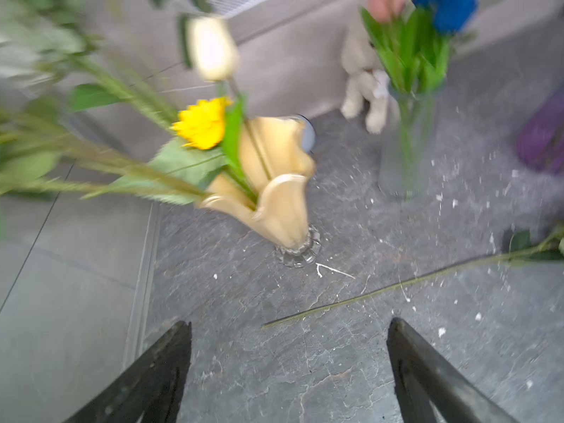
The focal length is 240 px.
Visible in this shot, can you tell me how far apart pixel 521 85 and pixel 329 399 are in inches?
26.37

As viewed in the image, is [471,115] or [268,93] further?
[268,93]

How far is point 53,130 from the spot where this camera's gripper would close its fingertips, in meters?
0.213

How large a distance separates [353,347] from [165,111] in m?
0.374

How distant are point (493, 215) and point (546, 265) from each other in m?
0.086

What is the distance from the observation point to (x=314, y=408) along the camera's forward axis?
32.3 cm

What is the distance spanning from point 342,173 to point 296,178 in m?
0.291

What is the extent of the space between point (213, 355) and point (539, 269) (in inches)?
19.51

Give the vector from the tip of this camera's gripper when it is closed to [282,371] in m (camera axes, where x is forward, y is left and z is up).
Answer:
(0.259, 0.001, -0.172)

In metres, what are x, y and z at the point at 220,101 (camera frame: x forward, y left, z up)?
(0.249, 0.065, 0.109)

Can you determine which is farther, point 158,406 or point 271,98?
point 271,98

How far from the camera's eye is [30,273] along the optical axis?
396 millimetres

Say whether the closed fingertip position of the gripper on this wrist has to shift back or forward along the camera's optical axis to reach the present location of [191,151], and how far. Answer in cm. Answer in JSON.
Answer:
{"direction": "forward", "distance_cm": 16.4}

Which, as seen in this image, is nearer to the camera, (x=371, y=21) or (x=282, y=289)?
(x=371, y=21)

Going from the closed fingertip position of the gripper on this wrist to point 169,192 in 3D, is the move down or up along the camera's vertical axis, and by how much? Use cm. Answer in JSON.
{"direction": "up", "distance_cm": 6.5}

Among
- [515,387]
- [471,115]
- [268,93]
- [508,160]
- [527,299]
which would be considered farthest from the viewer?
[268,93]

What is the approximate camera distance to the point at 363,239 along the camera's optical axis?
41.7 centimetres

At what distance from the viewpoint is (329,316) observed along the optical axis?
373 millimetres

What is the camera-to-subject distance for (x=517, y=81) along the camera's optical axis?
0.480 m

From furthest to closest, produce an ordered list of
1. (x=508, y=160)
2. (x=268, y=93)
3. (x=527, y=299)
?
(x=268, y=93) > (x=508, y=160) > (x=527, y=299)

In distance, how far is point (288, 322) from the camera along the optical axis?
1.271 feet

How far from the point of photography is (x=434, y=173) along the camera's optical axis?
0.436 metres

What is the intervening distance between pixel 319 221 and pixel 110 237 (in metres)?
0.475

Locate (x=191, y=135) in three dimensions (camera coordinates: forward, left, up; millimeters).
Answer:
(252, 96, 76)

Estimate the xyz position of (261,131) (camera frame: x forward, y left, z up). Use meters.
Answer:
(0.309, 0.027, 0.099)

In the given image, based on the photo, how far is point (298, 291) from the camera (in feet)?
1.334

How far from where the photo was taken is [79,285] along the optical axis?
462 millimetres
